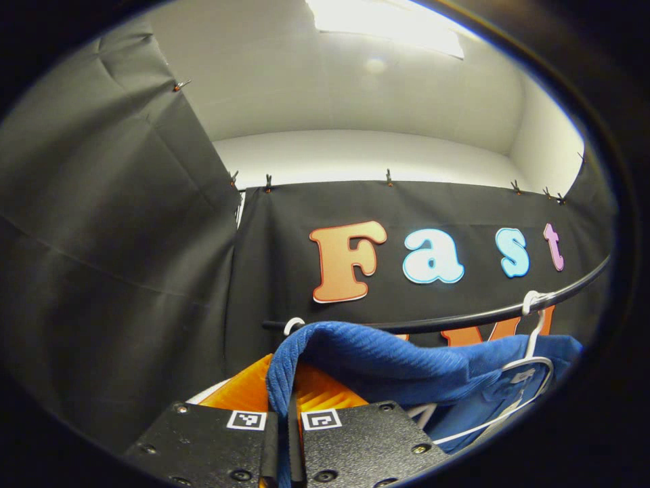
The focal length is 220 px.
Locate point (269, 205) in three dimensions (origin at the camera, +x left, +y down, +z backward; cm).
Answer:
(23.2, -19.1, -89.1)

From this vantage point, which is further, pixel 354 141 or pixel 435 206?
pixel 354 141

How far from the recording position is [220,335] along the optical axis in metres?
0.617

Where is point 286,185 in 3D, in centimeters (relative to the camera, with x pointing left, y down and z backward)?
(16.9, -30.7, -95.2)

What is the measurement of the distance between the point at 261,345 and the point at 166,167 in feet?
2.230

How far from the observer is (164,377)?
341mm

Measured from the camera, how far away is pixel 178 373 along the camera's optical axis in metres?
0.393

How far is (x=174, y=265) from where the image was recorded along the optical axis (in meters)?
0.476

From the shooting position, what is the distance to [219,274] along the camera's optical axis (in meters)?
0.681

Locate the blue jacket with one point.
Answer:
[393, 362]

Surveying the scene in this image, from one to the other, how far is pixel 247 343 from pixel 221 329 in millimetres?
108

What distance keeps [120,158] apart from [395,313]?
850mm

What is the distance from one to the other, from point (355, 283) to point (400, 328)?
430 mm

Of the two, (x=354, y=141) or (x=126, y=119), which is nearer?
(x=126, y=119)

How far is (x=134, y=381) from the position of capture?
0.241 meters

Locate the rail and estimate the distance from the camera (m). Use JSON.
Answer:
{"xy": [462, 317], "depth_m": 0.205}

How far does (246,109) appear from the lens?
153.0 centimetres

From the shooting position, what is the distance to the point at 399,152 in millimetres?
1664

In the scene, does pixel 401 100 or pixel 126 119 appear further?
pixel 401 100
